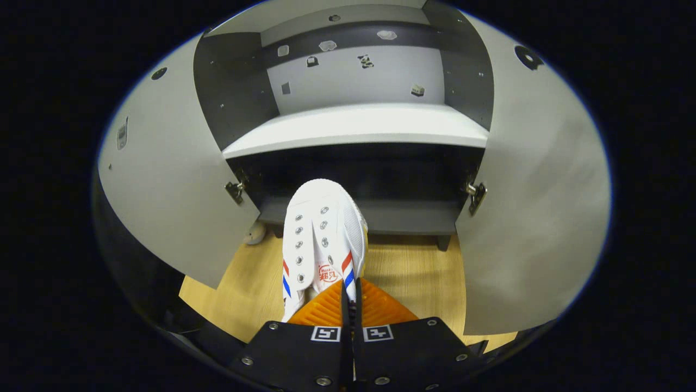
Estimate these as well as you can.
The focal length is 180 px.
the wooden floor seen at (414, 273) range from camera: 0.342 meters
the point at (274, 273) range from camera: 0.384 meters
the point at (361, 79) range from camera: 0.275 meters
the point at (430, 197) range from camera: 0.349 meters
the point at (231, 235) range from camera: 0.287 meters
